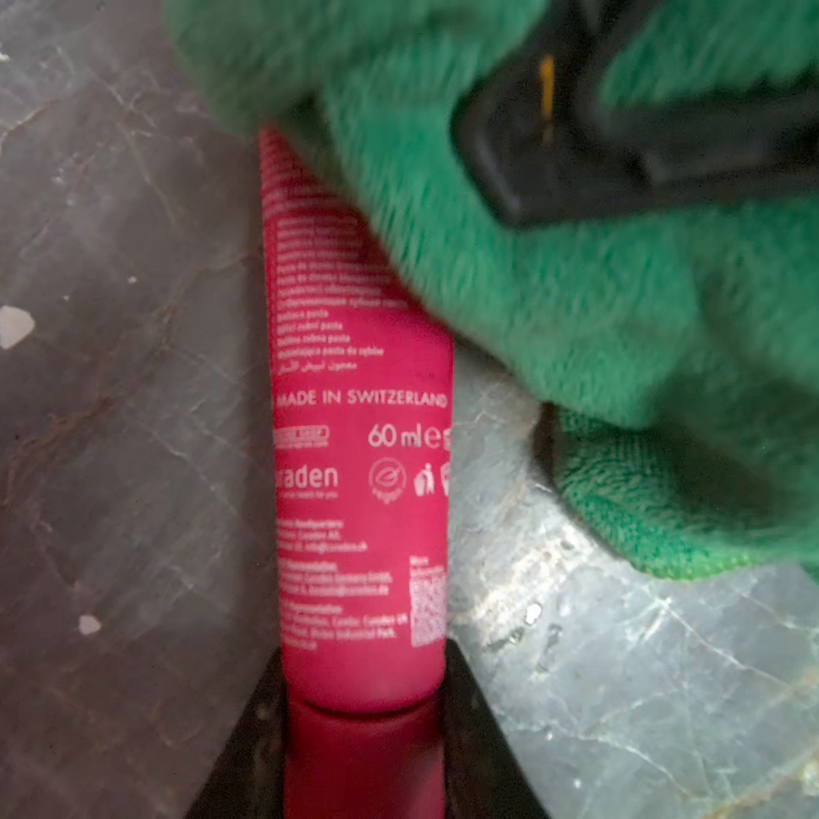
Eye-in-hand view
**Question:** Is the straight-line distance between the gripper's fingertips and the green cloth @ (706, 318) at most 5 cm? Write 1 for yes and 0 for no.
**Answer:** 0

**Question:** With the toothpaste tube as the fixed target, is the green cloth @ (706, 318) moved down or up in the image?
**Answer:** down

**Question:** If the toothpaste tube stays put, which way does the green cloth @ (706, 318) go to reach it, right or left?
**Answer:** left

